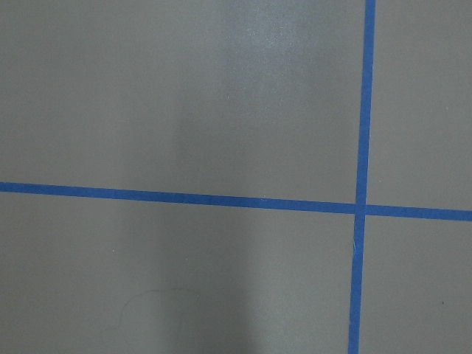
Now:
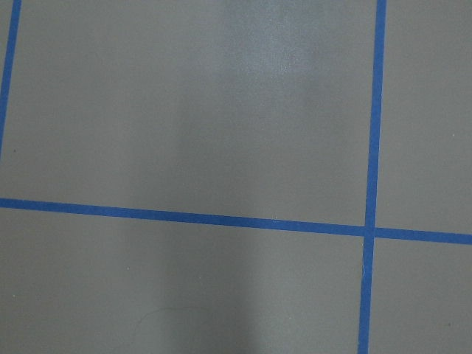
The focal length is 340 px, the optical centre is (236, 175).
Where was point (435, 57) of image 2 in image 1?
[428, 26]
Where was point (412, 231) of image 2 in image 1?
[404, 208]
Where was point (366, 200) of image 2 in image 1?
[357, 176]
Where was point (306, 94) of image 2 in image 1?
[294, 68]
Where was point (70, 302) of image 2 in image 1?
[57, 286]
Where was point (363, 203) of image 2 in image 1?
[354, 180]
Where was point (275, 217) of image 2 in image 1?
[264, 195]
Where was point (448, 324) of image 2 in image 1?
[441, 302]
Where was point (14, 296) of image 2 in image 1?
[0, 280]
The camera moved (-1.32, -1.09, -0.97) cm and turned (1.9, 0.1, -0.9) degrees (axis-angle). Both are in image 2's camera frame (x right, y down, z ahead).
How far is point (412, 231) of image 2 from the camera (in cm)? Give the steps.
In image 1: (404, 208)
Lens distortion: small
With the camera's turn undone = (404, 208) rotated by (-1.9, -0.1, 0.9) degrees = (403, 222)
Disparity in x = 403 - 412 = -9 px, too small to triangulate
Estimated depth ≈ 34.1 cm
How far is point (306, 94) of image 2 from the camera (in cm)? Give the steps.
In image 1: (294, 68)
Lens distortion: small
With the camera's turn undone = (294, 68) rotated by (-1.9, -0.1, 0.9) degrees = (294, 81)
Disparity in y = 81 - 94 = -13 px
Pixels from centre = 81 - 175 = -94 px
Depth = (focal length × move down - pixels from centre × move ahead) / disparity = (340 × (-1.09) - (-94) × (-0.97)) / (-13) = (-370.6 - 91.18) / (-13) = -461.78 / (-13) = 35.5 cm
